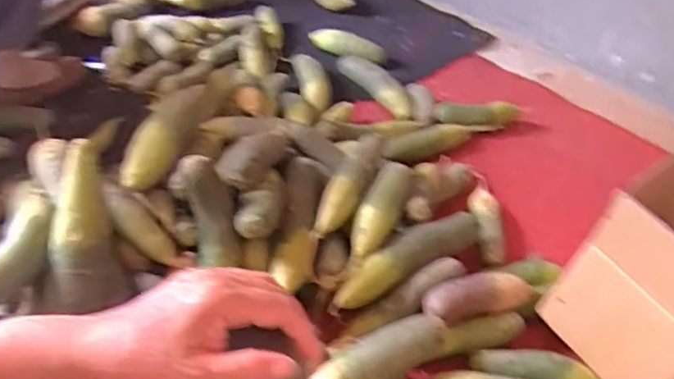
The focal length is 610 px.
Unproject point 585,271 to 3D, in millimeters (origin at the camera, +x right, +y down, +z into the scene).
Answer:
(342, 112, 809)

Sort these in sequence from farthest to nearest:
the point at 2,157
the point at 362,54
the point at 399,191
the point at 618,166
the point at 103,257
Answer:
the point at 362,54
the point at 618,166
the point at 2,157
the point at 399,191
the point at 103,257

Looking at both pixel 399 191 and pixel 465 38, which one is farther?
pixel 465 38

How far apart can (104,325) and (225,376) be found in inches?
2.90

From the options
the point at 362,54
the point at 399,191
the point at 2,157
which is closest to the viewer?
the point at 399,191

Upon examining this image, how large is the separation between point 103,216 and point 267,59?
620mm

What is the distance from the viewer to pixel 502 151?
49.55 inches

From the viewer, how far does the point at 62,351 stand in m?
0.334

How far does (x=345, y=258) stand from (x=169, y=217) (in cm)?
25.8

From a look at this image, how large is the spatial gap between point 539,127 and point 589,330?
55.9cm

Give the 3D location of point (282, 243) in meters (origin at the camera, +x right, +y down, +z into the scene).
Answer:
(-0.076, 0.076, 0.865)

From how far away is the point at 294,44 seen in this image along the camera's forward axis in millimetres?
1397

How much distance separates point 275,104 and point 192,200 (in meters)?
0.454

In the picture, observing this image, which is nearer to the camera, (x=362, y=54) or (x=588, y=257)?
(x=588, y=257)

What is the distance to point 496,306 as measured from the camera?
0.891m

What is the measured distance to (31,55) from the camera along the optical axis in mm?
1273

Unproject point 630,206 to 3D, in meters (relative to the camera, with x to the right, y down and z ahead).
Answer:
(0.354, 0.020, 0.710)

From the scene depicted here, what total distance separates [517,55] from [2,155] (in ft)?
3.737

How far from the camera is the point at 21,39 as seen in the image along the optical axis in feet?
4.094

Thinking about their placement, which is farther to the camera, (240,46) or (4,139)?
(240,46)

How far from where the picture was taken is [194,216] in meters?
0.869

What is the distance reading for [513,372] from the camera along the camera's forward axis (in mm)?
848

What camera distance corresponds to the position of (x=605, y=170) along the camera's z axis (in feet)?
4.069
